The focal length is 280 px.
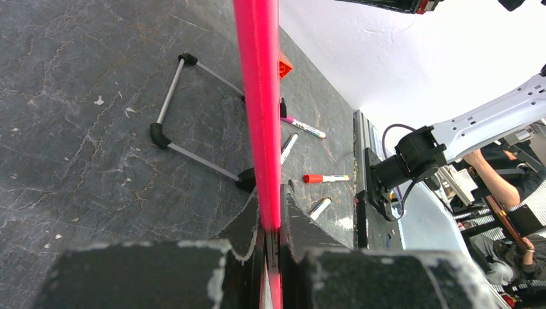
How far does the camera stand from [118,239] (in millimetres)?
190

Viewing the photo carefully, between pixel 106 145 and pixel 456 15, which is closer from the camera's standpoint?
pixel 106 145

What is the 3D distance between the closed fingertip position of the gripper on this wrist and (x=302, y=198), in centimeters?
23.6

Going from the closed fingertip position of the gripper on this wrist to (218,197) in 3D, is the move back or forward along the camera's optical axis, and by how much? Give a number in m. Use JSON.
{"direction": "forward", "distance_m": 0.124}

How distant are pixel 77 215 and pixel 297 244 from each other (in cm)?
17.4

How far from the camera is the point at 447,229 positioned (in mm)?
881

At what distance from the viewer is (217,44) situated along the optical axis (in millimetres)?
431

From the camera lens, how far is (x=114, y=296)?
0.031 metres

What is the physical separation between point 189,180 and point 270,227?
0.187m

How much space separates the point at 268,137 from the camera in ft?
0.223

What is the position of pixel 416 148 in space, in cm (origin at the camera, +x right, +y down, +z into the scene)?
(26.9, -1.5, 53.9)

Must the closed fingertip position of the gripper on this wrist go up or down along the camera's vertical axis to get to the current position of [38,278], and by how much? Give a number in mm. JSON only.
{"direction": "down", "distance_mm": 49}

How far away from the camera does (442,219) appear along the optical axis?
0.911m

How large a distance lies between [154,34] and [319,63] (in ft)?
1.792

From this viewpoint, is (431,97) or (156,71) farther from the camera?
(431,97)

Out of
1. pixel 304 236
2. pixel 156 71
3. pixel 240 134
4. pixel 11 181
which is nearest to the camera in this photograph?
pixel 304 236

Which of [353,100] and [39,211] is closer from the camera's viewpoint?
[39,211]

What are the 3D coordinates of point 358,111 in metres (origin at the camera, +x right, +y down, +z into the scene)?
(0.243, -0.134, 0.843)

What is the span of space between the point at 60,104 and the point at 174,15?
23.7 cm

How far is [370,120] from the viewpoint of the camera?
0.875 metres

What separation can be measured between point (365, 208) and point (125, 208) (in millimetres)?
396

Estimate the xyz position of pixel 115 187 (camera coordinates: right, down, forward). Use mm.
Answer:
(-121, 23, 207)

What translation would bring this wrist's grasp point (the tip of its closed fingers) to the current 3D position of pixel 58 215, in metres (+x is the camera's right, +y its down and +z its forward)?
(-0.135, 0.019, 0.023)

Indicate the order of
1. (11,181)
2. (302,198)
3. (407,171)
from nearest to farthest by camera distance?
(11,181) → (302,198) → (407,171)

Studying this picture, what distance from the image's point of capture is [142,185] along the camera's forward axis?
0.223 m

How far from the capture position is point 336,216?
0.420 meters

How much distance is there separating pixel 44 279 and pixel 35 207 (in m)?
0.043
